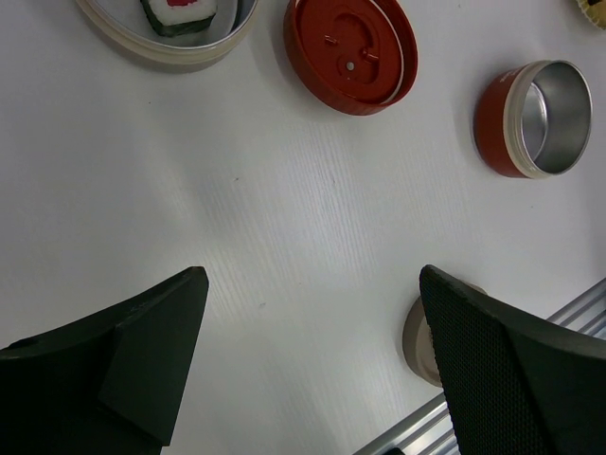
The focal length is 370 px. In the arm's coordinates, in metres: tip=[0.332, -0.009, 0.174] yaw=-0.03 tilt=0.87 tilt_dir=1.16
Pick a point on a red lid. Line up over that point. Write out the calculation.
Red lid: at (350, 47)
Going straight down, the gripper lands at: (233, 237)
Gap right in the picture ≈ 0.093 m
Gap up in the picture ≈ 0.152 m
Picture right, in the arm's axes = (cos(yaw), sin(yaw)) = (cos(-0.03), sin(-0.03)) = (1.000, -0.030)
Picture up, in the arm's axes = (-sin(yaw), cos(yaw)) = (0.030, 1.000)
Move = gap right * picture right + gap up * picture up = 0.093 * (1.000, -0.030) + 0.152 * (0.030, 1.000) = (0.098, 0.149) m
Goal = tip + move = (0.332, -0.009) + (0.098, 0.149) = (0.430, 0.140) m
Length of the move = sqrt(0.098^2 + 0.149^2) = 0.178 m
Lined up before moving (within 0.02 m)? 0.178 >= 0.02, so no
